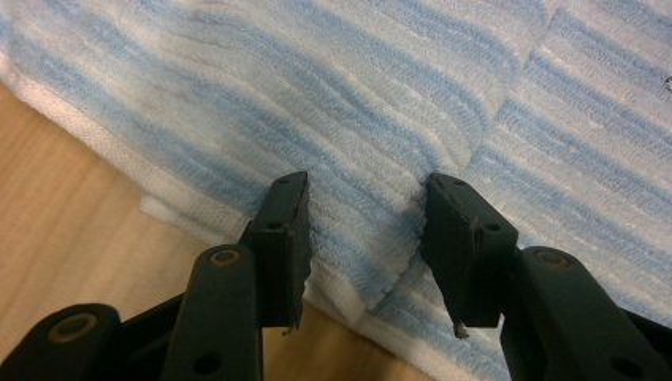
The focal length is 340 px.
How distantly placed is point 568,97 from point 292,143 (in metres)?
0.11

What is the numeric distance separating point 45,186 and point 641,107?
221mm

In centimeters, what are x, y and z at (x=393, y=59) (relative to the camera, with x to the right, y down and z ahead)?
(2.2, -4.9, 12.9)

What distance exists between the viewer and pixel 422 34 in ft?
0.42

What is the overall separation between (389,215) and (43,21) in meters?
0.14

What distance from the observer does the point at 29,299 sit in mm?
118

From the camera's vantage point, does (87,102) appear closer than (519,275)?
No

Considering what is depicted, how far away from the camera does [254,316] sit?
5.7 centimetres

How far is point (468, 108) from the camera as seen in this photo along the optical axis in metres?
0.13

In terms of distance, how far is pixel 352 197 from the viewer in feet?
0.40

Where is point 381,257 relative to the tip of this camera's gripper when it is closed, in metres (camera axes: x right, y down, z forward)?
(0.006, 0.017, 0.008)

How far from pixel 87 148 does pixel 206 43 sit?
5.8 cm

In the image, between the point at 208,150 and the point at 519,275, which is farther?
the point at 208,150

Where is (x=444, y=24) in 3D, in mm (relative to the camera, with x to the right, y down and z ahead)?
(41, -62, 128)

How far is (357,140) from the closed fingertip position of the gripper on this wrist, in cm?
2.7

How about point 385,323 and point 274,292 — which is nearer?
point 274,292

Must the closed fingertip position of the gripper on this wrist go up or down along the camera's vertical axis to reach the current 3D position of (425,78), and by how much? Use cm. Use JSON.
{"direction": "up", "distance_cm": 4.8}

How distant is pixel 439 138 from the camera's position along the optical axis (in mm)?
123

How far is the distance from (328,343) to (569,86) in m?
0.13

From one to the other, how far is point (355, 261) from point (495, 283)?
0.175 ft

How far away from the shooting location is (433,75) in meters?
0.13

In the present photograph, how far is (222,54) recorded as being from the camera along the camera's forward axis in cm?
12.7

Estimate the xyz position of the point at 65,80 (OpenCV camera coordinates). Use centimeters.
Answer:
(-10.0, -4.1, 12.7)

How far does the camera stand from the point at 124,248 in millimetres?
121

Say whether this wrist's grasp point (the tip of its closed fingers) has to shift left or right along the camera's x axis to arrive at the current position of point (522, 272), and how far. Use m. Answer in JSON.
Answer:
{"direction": "right", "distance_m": 0.027}
